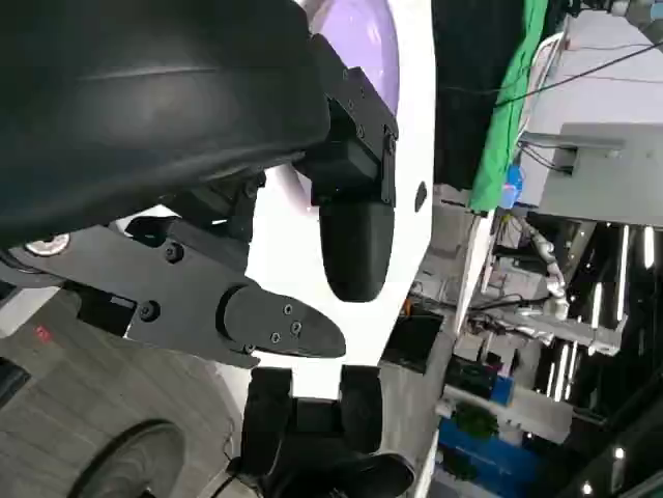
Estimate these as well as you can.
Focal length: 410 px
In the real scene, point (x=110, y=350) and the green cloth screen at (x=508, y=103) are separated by 4 ft, point to point.
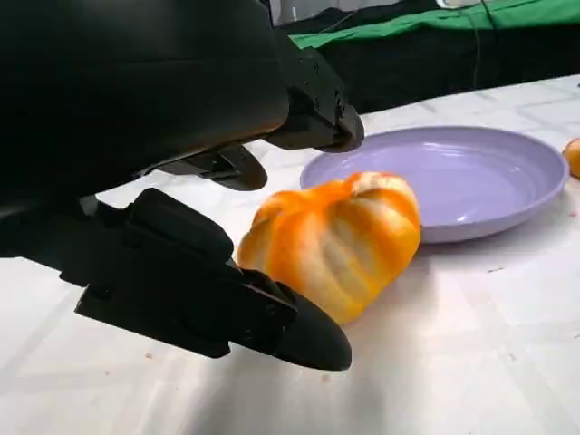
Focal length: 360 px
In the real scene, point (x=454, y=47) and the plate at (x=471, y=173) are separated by 2 ft, point to point.
